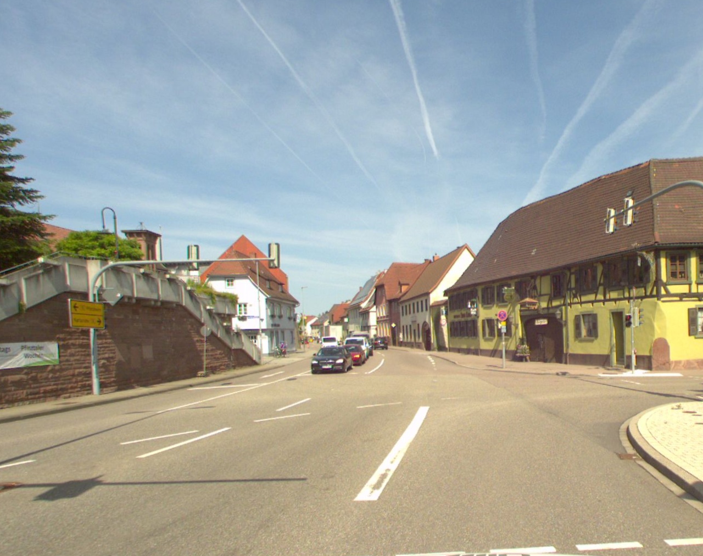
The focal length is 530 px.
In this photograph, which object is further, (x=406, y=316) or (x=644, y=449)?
(x=406, y=316)

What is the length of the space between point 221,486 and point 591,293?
27870 millimetres

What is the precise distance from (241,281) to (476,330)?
23404 millimetres

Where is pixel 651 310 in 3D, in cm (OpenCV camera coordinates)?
(1551, 142, 2500)

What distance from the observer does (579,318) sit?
1184 inches

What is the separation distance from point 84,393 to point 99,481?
17865 mm

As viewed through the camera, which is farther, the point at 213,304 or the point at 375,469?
the point at 213,304

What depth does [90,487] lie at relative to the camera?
684cm

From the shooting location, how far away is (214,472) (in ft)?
23.7

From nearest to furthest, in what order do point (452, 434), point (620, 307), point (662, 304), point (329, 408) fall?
point (452, 434)
point (329, 408)
point (662, 304)
point (620, 307)

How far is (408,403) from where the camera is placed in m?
14.9

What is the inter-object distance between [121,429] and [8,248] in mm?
18541

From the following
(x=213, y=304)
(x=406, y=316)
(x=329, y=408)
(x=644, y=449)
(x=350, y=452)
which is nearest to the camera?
(x=644, y=449)

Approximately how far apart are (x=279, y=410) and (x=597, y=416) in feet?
27.1

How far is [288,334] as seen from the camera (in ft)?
201

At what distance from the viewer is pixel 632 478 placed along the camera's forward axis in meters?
5.52

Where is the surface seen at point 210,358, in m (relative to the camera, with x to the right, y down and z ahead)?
(-8.17, 5.00, 35.36)

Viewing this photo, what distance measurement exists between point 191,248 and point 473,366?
716 inches

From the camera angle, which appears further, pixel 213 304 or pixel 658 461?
pixel 213 304

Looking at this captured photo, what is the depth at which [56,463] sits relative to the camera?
854cm

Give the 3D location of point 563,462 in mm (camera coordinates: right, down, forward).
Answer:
(2858, 2438, 6547)

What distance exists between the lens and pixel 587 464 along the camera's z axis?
6279mm

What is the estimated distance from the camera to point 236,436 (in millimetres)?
10420
